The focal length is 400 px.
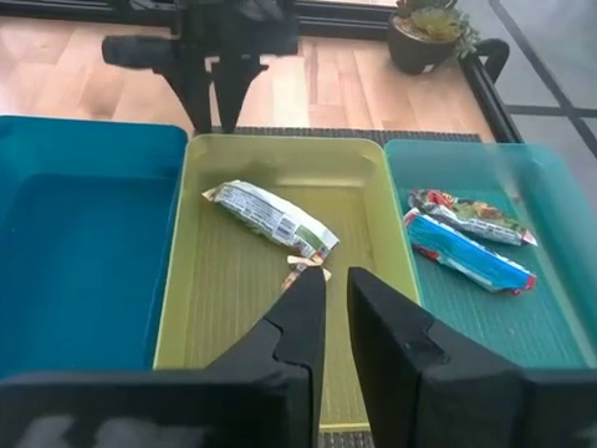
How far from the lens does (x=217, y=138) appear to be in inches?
15.61

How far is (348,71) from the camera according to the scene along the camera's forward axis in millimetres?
583

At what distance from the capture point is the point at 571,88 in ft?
6.96

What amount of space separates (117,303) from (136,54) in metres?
0.21

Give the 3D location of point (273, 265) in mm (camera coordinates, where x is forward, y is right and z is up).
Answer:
(387, -24, -40)

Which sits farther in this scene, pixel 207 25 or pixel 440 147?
pixel 440 147

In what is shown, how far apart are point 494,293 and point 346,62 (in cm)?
38.6

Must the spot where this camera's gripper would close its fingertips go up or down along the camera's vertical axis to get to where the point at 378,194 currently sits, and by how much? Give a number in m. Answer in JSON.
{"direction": "up", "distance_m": 0.047}

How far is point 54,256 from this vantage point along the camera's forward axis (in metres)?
0.37

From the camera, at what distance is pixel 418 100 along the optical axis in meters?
0.56

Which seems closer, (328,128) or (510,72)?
(328,128)

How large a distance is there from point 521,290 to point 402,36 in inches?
14.46

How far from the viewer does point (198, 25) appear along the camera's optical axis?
346 mm

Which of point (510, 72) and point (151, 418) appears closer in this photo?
point (151, 418)

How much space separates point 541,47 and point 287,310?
2903mm

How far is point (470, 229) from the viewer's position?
41.1 centimetres

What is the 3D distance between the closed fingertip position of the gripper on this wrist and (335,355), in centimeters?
25.2

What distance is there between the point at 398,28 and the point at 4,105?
511 mm

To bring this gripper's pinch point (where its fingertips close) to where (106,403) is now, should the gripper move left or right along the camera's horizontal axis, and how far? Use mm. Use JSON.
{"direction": "left", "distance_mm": 27}

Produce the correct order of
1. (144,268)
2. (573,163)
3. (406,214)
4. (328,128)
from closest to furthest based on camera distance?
(144,268) < (406,214) < (328,128) < (573,163)

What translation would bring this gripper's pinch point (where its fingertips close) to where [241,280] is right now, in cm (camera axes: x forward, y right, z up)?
(26.4, -6.3, -3.4)

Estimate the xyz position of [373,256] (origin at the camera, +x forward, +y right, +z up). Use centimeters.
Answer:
(39.9, 7.4, -3.2)

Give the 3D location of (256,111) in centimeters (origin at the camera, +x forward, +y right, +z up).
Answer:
(51.4, -5.3, 14.3)

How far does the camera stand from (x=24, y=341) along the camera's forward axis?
1.062ft

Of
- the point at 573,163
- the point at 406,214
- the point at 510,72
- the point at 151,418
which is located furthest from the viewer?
the point at 510,72

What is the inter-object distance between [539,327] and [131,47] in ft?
1.41

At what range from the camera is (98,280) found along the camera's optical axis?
361 millimetres
